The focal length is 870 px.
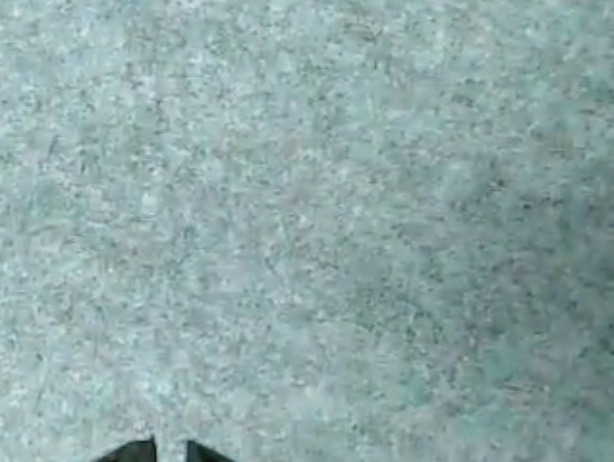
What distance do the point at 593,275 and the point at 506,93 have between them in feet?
0.192

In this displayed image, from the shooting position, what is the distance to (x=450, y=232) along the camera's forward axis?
26.5 cm

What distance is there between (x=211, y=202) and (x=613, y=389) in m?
0.130

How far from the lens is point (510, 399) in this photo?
26.3cm

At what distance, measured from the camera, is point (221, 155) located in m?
0.267

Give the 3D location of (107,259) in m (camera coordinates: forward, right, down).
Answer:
(0.265, -0.062, 0.009)

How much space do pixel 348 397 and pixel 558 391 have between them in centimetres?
6.1

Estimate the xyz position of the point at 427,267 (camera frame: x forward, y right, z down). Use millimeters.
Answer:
(265, 36, 11)

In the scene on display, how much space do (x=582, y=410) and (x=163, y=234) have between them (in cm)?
13.5

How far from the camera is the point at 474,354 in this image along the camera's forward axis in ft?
0.865

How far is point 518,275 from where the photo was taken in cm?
26.5

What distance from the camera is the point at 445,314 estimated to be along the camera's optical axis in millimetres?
264

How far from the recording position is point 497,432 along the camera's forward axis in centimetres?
26.2

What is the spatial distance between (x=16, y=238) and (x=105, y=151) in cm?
3.9

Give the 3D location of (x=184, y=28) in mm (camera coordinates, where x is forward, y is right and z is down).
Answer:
(269, -37, -61)

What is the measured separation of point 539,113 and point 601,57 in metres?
0.023

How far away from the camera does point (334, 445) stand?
0.262 m

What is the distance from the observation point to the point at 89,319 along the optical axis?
264 millimetres
